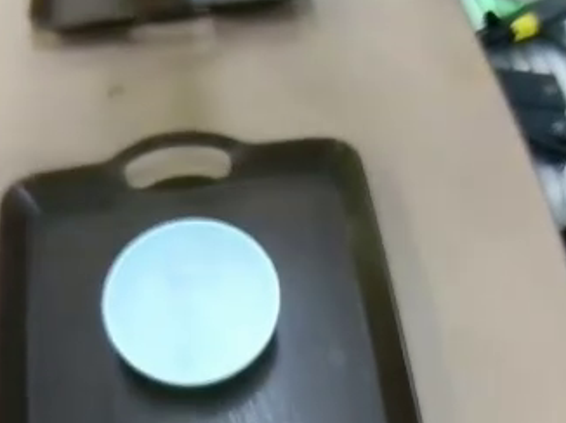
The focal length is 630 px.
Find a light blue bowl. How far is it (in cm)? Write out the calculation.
Location: (191, 290)
Edge pixels: (103, 303), (278, 303)
Size in the image = 278 − 103 = 175 px
Physical size ≈ 11.3 cm
Depth = focal length × physical size / size in the image = 630 × 11.3 / 175 = 40.7 cm
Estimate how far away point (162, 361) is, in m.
0.39
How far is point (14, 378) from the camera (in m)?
0.43
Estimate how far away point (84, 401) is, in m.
0.43
